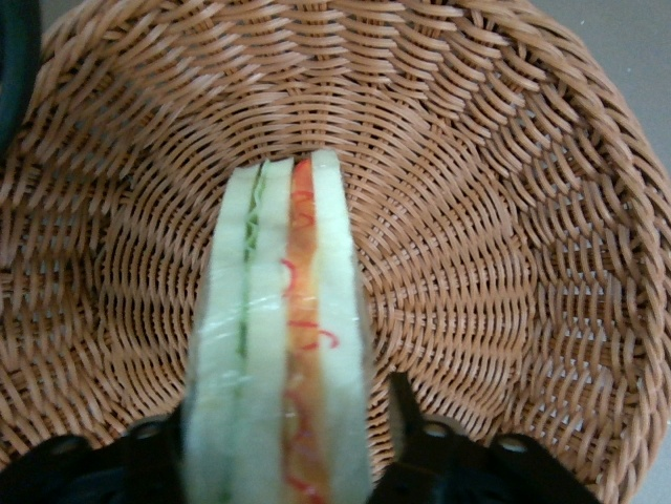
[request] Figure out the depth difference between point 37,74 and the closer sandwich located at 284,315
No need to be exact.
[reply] around 2 centimetres
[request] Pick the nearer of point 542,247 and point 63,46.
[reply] point 63,46
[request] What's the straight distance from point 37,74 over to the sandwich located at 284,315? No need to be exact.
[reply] around 12 centimetres
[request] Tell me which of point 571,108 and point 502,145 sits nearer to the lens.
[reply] point 571,108
